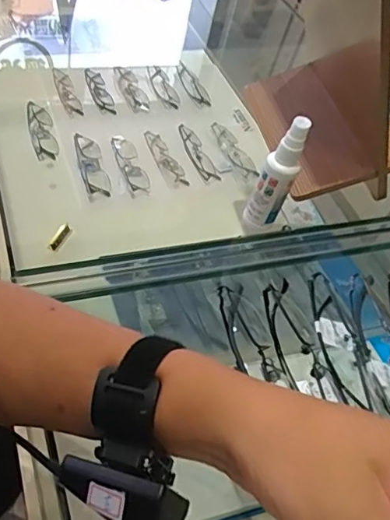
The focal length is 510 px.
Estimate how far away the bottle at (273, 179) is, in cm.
45.3
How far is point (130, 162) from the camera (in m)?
0.840
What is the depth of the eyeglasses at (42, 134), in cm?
87.3
